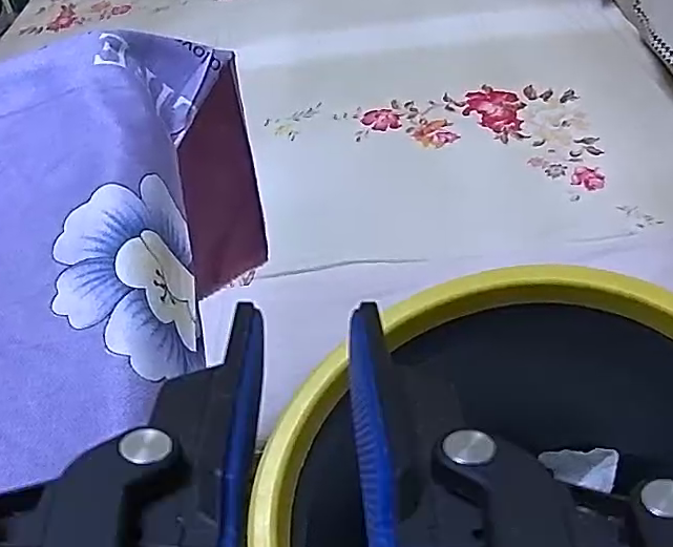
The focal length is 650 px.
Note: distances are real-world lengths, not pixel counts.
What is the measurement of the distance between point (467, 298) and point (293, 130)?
3.141 ft

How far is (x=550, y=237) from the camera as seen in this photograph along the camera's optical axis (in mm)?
924

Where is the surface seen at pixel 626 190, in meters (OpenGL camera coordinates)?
(0.465, 0.119, -0.955)

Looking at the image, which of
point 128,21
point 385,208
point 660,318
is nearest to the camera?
point 660,318

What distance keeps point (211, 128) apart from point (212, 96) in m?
0.03

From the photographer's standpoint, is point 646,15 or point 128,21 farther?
point 128,21

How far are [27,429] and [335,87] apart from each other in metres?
1.14

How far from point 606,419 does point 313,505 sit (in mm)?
160

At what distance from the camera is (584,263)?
0.88 meters

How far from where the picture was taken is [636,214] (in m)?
0.92

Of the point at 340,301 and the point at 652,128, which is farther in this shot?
the point at 652,128

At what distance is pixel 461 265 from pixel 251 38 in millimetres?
882

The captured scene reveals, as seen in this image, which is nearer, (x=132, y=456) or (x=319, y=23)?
(x=132, y=456)

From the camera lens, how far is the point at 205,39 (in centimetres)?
152.9

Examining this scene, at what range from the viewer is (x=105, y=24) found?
171.8 cm

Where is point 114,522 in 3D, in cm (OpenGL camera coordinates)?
(-2.5, -2.9, -6.7)

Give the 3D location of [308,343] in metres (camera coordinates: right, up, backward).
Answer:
(-0.038, -0.097, -0.881)

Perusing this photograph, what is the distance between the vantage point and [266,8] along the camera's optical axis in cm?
157.7

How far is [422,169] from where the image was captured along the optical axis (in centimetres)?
107.5

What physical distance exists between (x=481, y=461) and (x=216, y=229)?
0.53 metres

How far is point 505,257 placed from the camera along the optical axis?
3.012ft

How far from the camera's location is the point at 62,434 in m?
0.24

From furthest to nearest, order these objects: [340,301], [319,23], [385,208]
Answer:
[319,23] → [385,208] → [340,301]
